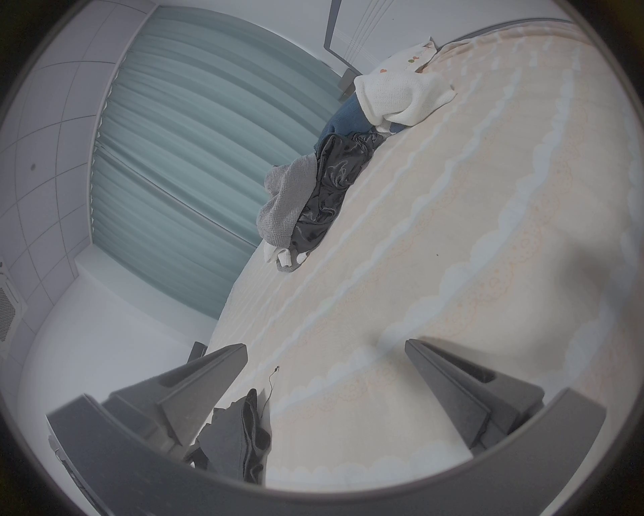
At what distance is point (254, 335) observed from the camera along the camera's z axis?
0.34 metres

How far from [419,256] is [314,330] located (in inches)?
5.15

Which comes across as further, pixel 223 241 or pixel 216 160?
pixel 223 241

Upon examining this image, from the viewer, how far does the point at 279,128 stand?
1164 millimetres

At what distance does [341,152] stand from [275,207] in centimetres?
17.4

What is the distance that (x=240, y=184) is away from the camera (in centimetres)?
139.4

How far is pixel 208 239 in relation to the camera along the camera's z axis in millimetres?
1654

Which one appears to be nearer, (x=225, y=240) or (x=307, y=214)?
(x=307, y=214)

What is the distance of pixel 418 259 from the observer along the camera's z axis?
0.12 metres

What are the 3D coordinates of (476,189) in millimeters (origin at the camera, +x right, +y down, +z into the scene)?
(117, -52, 98)

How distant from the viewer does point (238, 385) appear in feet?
0.93

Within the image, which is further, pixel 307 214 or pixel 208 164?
pixel 208 164

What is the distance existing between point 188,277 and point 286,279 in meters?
2.30

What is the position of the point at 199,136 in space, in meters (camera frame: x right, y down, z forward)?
(-1.045, -1.032, 1.098)

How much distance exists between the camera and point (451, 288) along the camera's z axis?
0.294 ft

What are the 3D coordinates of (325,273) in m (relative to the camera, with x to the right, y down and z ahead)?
(0.005, 0.020, 0.231)

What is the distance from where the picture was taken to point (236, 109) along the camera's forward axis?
102.7 centimetres

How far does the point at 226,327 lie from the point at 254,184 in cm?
120.1

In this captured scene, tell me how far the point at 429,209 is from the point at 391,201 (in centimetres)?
6.0

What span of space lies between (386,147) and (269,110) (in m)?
1.34

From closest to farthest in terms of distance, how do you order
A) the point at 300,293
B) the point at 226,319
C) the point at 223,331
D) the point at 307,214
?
the point at 300,293 < the point at 307,214 < the point at 223,331 < the point at 226,319

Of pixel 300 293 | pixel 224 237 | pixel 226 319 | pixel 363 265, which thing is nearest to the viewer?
pixel 363 265

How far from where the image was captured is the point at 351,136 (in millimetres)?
309
